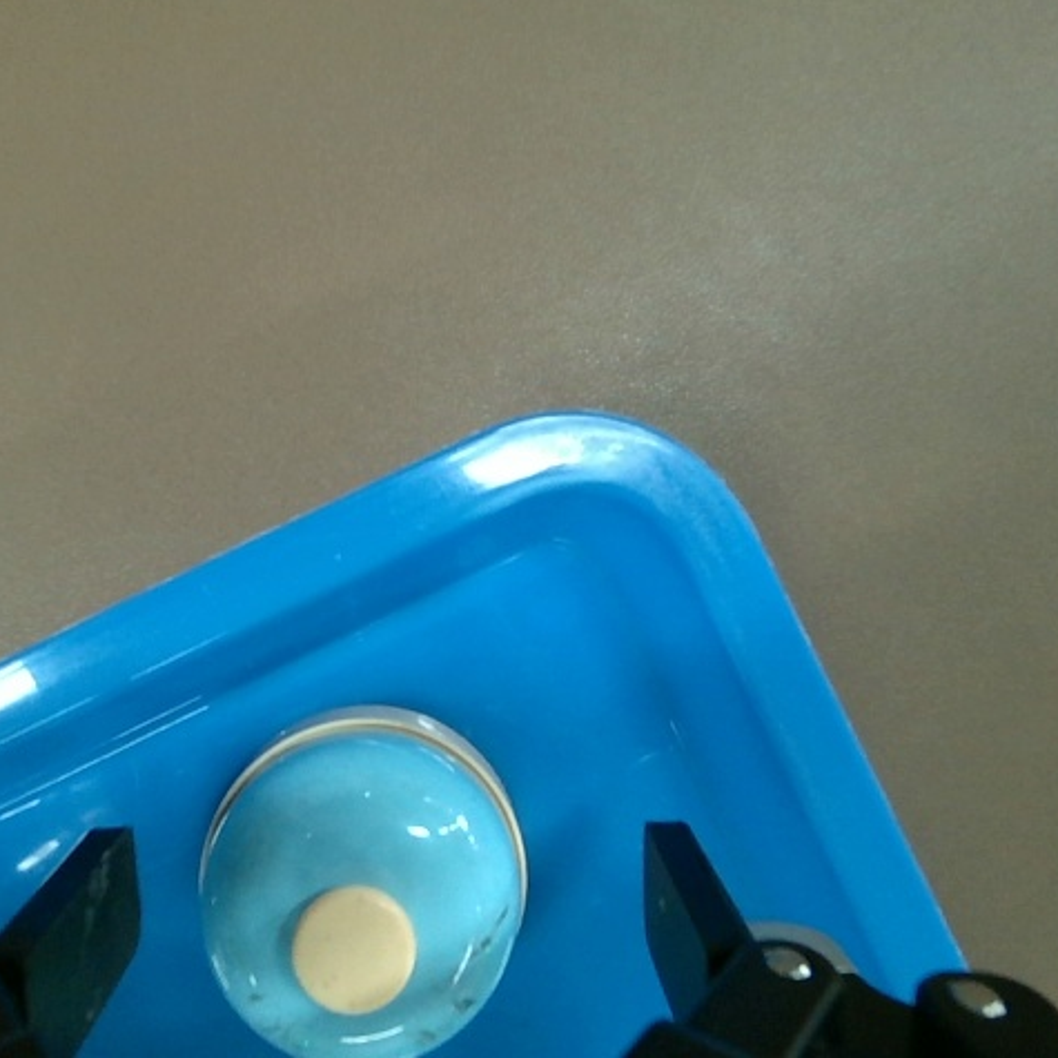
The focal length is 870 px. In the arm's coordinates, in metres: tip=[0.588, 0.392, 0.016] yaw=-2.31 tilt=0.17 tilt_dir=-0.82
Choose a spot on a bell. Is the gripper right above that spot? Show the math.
Bell: at (361, 887)
Going straight down, the gripper lands at: (389, 840)
Offset right in the image ≈ -0.004 m
Offset up in the image ≈ -0.001 m
Image right, in the arm's axes = (cos(yaw), sin(yaw)) = (cos(-2.31), sin(-2.31)) = (-0.674, -0.739)
Image up, in the arm's axes = (-sin(yaw), cos(yaw)) = (0.739, -0.674)
Move = offset right × image right + offset up × image up = -0.004 × (-0.674, -0.739) + (-0.001) × (0.739, -0.674) = (0.002, 0.004) m
Target = tip + move = (0.588, 0.392) + (0.002, 0.004) = (0.590, 0.396) m
Length of the move = √(0.002² + 0.004²) = 0.004 m
Lined up (within 0.02 m)? 0.004 < 0.02, so yes
